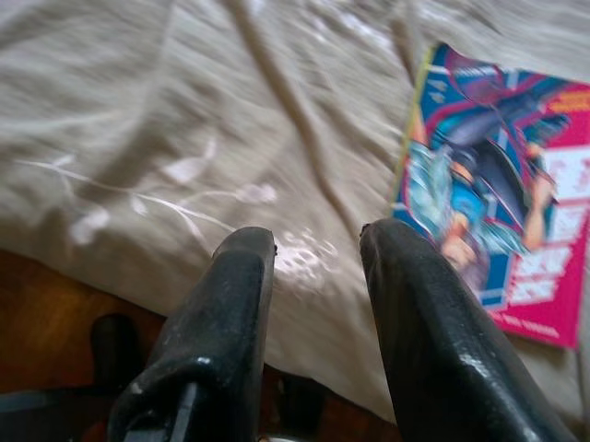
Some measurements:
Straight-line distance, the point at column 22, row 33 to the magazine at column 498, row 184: 40.4 cm.
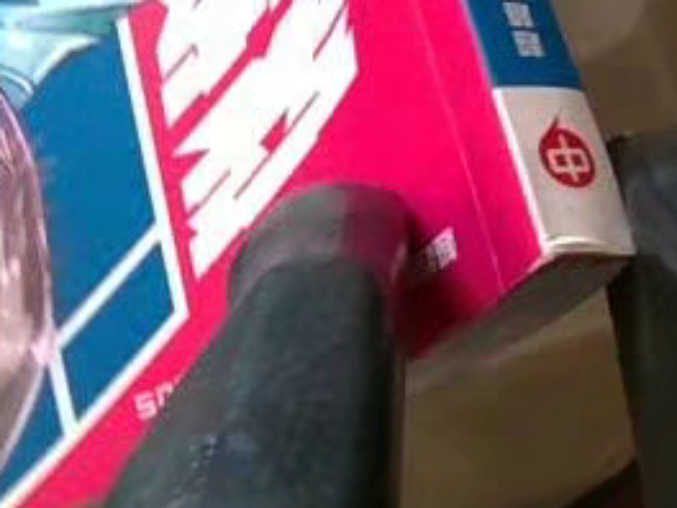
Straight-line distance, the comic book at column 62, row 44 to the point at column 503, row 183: 9.9 cm.
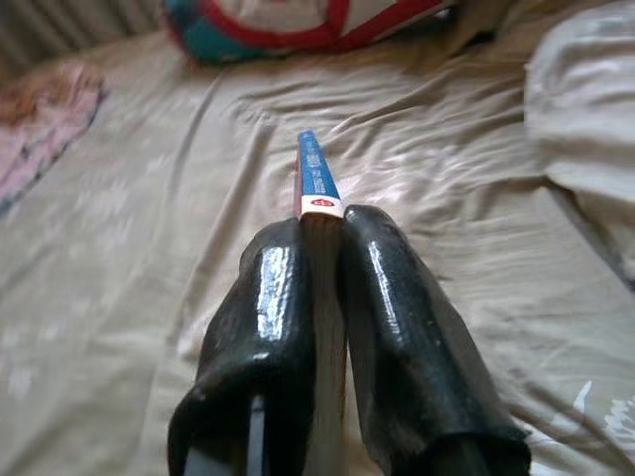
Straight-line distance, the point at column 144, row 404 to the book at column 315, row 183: 33.2 cm.
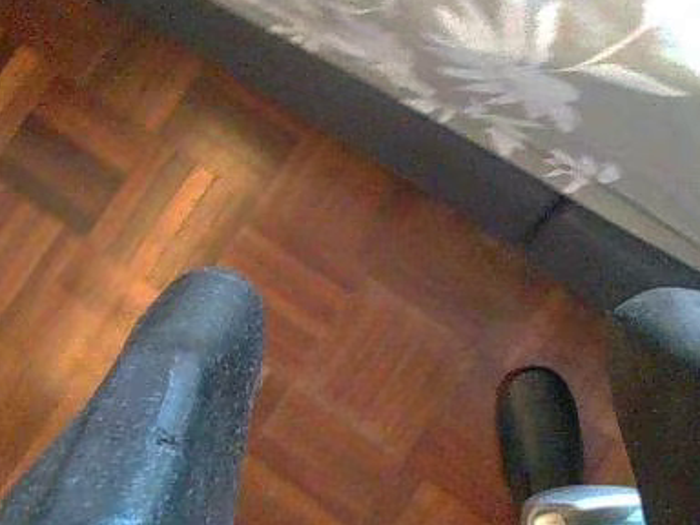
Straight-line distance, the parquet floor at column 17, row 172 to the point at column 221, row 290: 76.1 cm.
